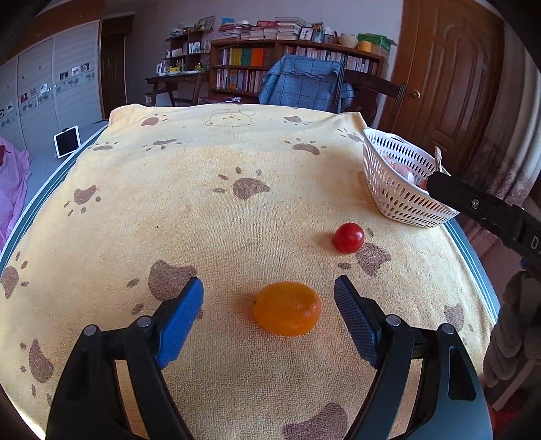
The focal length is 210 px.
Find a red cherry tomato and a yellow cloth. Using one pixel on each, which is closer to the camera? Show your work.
Red cherry tomato: pixel (348, 237), depth: about 18.1 cm
Yellow cloth: pixel (203, 190), depth: about 23.2 cm
Depths: 18.1 < 23.2
Closer: red cherry tomato
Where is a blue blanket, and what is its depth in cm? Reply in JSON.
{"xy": [304, 85], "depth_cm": 112.2}
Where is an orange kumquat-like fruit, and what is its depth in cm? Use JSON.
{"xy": [287, 309], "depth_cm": 11.8}
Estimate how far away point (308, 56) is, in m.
1.154
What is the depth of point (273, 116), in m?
0.430
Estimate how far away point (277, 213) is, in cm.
21.9
